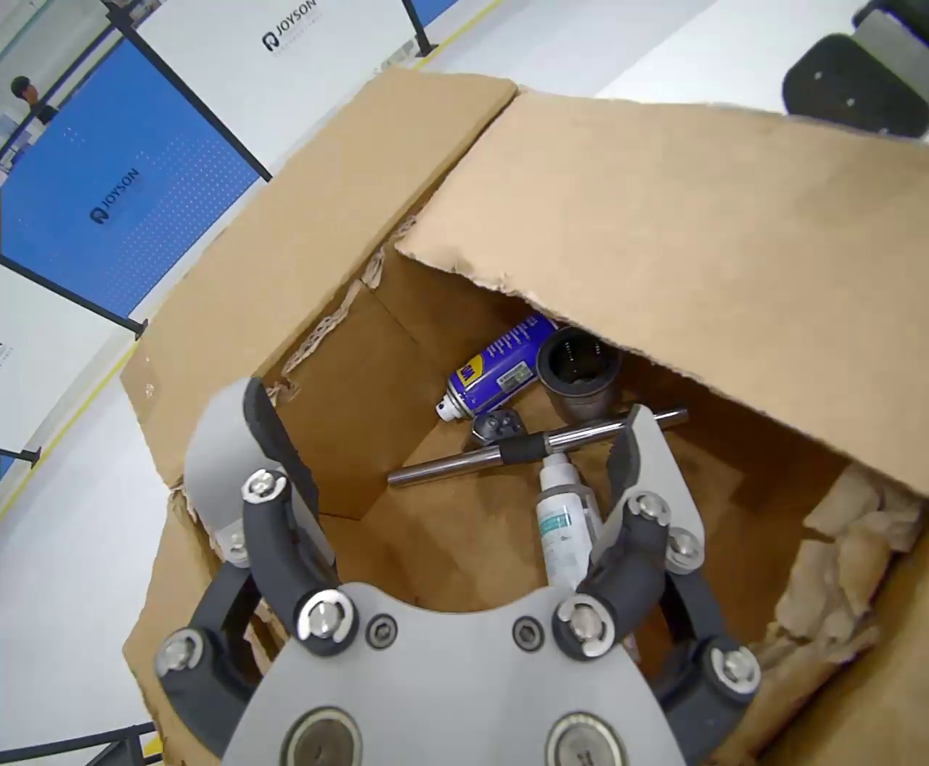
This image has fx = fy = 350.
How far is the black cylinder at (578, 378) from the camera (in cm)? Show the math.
Actual size ≈ 5.5 cm
Endpoints: (536, 361), (618, 395)
Size in the image = √((618 − 536)² + (395 − 361)²) = 89 px
Distance from the camera = focal length × actual size / size in the image = 350 × 5.5 / 89 = 21.6 cm
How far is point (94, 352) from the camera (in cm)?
237.1
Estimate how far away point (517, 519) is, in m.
0.250
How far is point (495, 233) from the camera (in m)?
0.169
